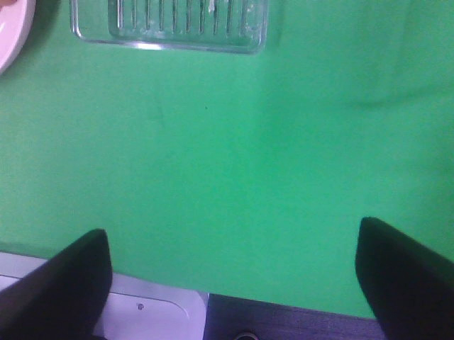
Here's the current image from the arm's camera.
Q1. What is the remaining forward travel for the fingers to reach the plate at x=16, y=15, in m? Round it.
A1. ~0.21 metres

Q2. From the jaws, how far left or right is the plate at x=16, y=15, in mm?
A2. 162 millimetres left

